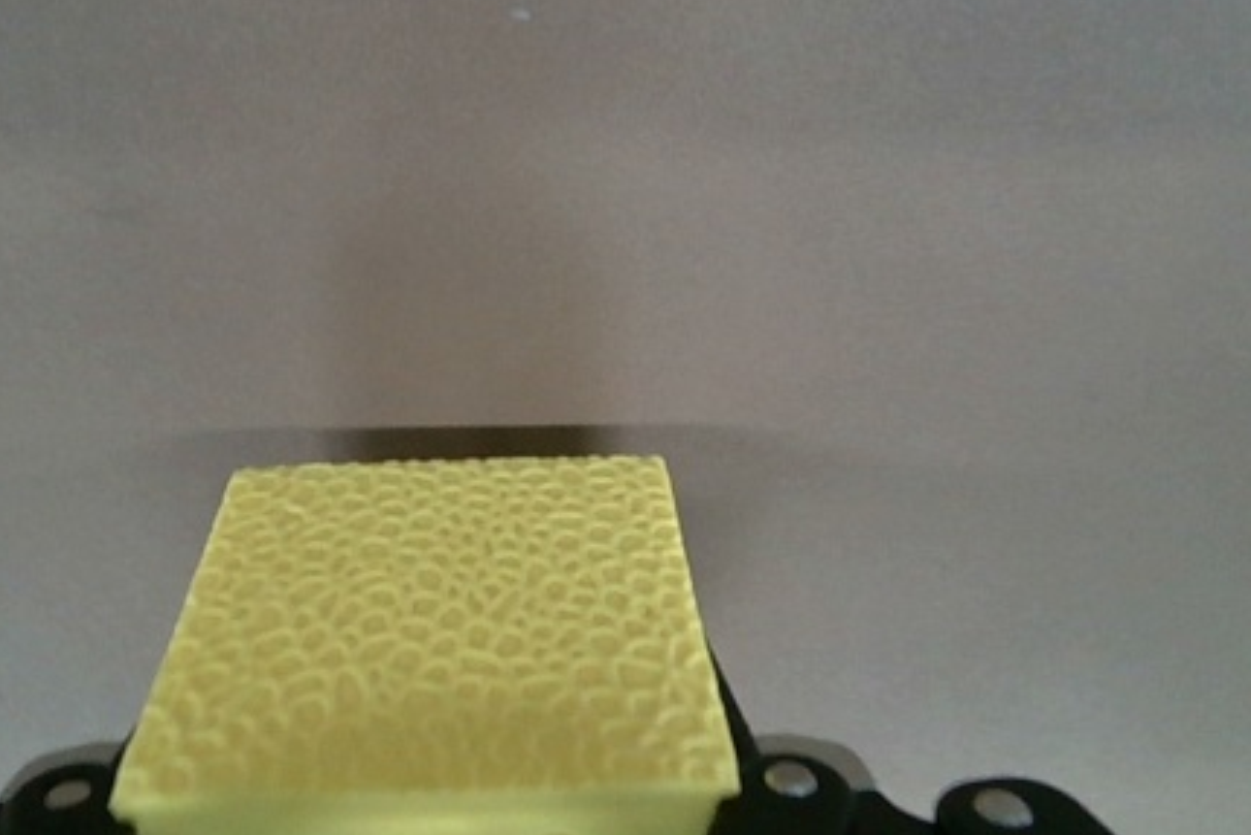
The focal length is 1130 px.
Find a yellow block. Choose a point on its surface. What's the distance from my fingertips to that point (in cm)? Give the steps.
Where the fingertips would meet: pixel (453, 670), depth ≈ 16.4 cm
Yellow block: pixel (434, 734), depth ≈ 10.7 cm
Ahead = object depth - fingertip depth = 10.7 - 16.4 = -5.7 cm
Right of the fingertips ≈ 0.2 cm
Down from the fingertips ≈ -1.5 cm
Straight-line distance = √(ahead² + right² + down²) = √((-5.7)² + 0.2² + (-1.5)²) = 5.9 cm
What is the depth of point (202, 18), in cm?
15.2
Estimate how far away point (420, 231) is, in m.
0.163
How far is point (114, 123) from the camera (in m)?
0.158
